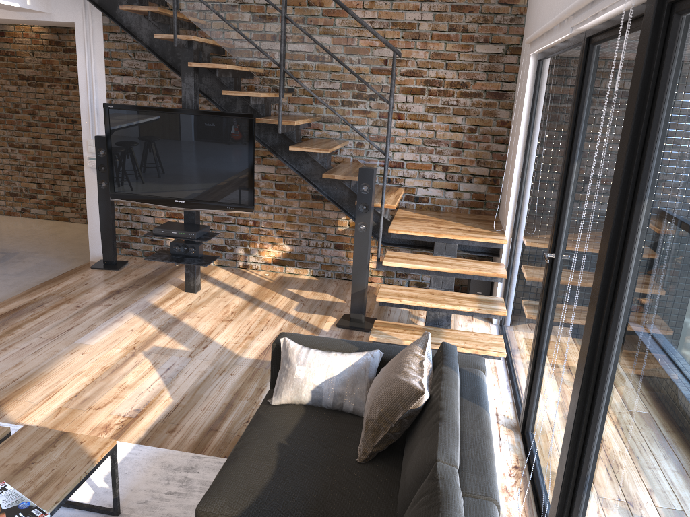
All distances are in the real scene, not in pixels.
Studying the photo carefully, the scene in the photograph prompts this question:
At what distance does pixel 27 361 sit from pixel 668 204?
3597mm

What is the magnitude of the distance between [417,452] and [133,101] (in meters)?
4.65

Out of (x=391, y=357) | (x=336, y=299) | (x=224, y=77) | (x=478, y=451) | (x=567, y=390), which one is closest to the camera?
(x=478, y=451)

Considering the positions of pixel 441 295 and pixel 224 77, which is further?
pixel 224 77

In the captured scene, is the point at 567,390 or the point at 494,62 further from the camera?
the point at 494,62

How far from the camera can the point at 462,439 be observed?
2.09 metres

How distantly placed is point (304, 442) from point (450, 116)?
11.5 feet

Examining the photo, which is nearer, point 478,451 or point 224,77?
point 478,451

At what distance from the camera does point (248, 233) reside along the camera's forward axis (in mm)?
5679

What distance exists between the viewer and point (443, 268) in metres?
4.25

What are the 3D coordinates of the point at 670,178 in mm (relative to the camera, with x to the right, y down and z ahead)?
(867, -237, 1593)

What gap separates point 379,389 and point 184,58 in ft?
10.7

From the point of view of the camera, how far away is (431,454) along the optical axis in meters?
1.86

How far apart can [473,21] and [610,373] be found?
12.3 ft

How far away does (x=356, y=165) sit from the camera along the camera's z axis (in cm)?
507

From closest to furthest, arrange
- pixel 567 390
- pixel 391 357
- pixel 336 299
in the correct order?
1. pixel 567 390
2. pixel 391 357
3. pixel 336 299

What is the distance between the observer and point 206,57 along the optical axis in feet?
15.9

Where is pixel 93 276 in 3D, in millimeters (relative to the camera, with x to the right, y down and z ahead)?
(-2231, 77, 5312)

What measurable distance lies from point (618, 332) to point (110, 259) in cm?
479

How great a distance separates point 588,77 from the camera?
8.79 feet

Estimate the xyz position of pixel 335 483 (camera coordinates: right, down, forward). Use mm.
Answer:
(-35, 779, 2160)

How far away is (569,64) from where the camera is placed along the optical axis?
3.10 m

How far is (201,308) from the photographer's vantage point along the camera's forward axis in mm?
4722
